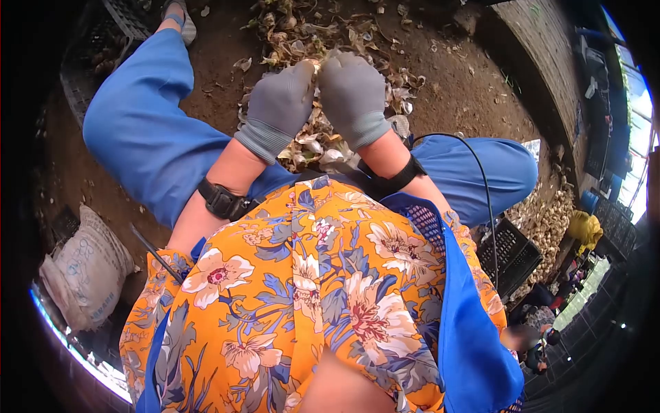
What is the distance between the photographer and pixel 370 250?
0.170 metres

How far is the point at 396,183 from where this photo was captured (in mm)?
286

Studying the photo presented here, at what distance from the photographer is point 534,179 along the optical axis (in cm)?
28.4

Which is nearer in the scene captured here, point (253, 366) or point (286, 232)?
point (253, 366)

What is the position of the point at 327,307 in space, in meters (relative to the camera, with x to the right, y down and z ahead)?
(-0.010, 0.079, 0.142)

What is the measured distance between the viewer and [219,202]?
0.231 m

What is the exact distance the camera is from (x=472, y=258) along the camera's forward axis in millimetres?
253

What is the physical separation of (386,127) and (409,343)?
0.827 feet

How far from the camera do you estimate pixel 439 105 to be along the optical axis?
0.591 meters

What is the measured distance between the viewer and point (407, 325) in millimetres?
118

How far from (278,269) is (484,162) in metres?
0.342

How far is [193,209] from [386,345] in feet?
0.864

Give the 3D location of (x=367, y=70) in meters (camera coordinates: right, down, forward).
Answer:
(0.032, -0.168, 0.237)

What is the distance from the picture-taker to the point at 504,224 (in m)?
0.886

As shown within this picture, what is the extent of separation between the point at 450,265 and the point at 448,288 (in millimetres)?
18

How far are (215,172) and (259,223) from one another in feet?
0.399

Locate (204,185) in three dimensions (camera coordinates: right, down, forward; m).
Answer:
(-0.180, -0.019, 0.235)

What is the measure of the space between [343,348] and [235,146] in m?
0.245

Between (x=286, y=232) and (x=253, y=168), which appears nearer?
(x=286, y=232)

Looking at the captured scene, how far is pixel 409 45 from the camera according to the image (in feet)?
1.589

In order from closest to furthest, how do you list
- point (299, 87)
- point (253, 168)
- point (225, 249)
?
point (225, 249), point (299, 87), point (253, 168)

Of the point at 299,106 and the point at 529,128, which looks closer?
the point at 299,106

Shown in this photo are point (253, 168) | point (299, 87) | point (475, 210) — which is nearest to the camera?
point (299, 87)
